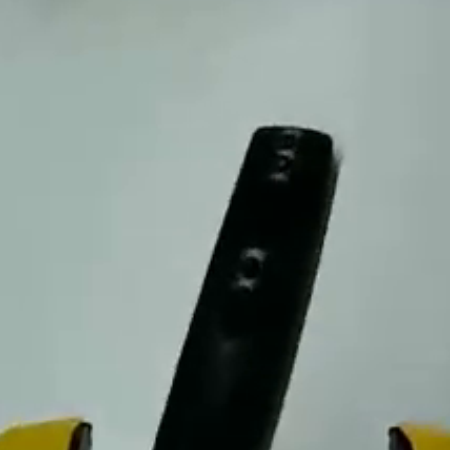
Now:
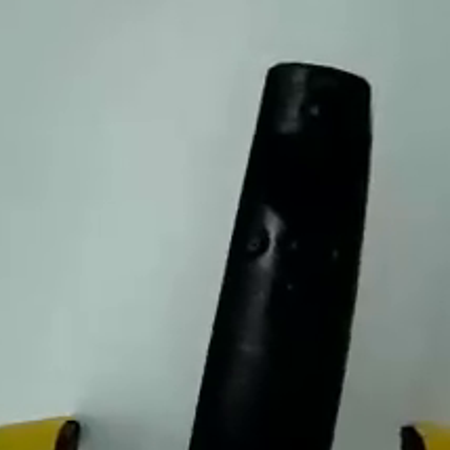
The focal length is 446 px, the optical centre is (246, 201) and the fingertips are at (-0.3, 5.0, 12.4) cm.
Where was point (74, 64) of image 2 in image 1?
[124, 118]
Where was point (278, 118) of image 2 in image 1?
[269, 169]
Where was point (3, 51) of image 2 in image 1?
[70, 106]
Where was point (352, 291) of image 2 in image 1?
[301, 308]
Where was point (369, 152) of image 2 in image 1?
[331, 192]
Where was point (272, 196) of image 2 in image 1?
[259, 233]
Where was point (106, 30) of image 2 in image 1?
[149, 91]
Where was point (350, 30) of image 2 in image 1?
[348, 82]
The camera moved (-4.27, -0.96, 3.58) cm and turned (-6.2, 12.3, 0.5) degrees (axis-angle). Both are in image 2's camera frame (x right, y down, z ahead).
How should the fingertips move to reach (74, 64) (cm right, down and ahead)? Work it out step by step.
Match in image 1: (124, 118)
Lens distortion: too large to triangulate
Depth ≈ 17.9 cm
Right of the camera ≈ -7.5 cm
Down from the camera ≈ -6.0 cm
From the fingertips = (right, down, depth) − fingertips = (-7.5, -6.0, 17.9) − (-0.3, 5.0, 12.4) = (-7.2, -11.0, 5.5) cm
Between the fingers? no
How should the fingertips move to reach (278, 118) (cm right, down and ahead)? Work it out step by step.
Match in image 1: (269, 169)
Lens distortion: small
With the camera's turn undone = (269, 169) rotated by (6.2, -12.3, -0.5) degrees = (172, 119)
Parallax in x = 172 − 278 = -106 px
Pixels from centre = 172 − 246 = -74 px
Depth = (focal length × move right − pixels from centre × move ahead) / parallax = (446 × (-4.27) − (-74) × 3.58) / (-106) = (-1904.42 − (-264.92)) / (-106) = -1639.5 / (-106) = 15.5 cm
Right of the camera = (x − centre x) × depth / focal length = (278 − 246) × 15.5 / 446 = 1.1 cm
Down from the camera = (y − centre y) × depth / focal length = (118 − 201) × 15.5 / 446 = -2.9 cm
From the fingertips = (right, down, depth) − fingertips = (1.1, -2.9, 15.5) − (-0.3, 5.0, 12.4) = (1.4, -7.9, 3.1) cm
Between the fingers? no
